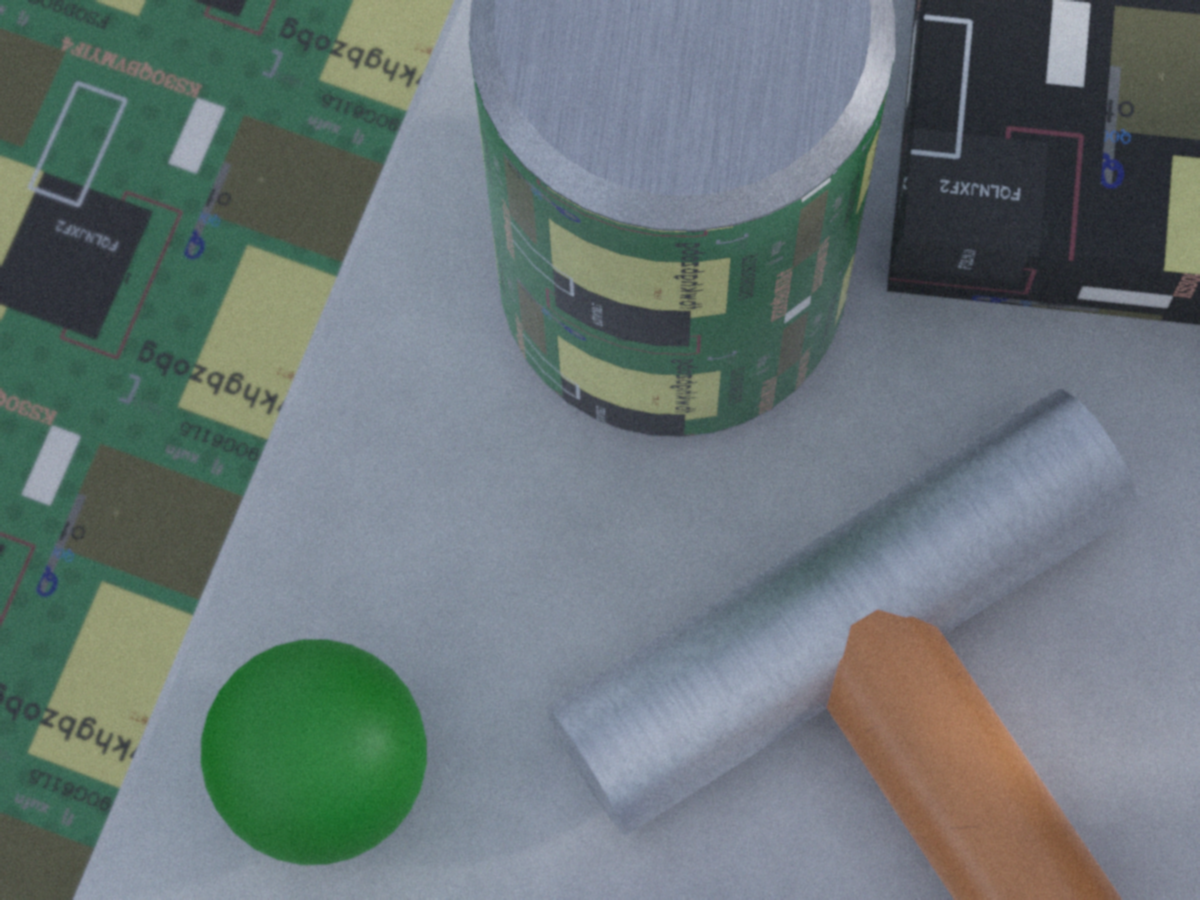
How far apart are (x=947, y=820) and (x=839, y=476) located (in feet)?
0.243

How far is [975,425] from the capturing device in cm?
60.2

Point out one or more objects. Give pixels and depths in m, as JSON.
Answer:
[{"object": "can", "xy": [677, 193], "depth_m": 0.486}]

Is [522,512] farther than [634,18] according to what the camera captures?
Yes

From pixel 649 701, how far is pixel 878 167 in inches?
4.76

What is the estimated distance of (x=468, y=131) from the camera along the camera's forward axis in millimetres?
619

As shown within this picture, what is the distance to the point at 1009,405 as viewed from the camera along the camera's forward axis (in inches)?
23.74

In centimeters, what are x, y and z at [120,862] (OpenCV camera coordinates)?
(-8.7, 7.5, 58.1)

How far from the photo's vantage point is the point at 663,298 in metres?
0.520

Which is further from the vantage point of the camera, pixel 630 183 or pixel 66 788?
pixel 66 788

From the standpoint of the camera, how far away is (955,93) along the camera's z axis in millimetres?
589

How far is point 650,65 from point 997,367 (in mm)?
139

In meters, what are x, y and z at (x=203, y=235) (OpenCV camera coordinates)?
(-0.194, -0.105, 1.570)

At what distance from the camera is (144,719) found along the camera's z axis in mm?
1505

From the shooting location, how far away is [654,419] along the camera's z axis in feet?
1.925

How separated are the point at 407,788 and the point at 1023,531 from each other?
0.387ft

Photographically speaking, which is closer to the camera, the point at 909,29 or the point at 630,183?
the point at 630,183

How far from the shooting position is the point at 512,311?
0.585 meters
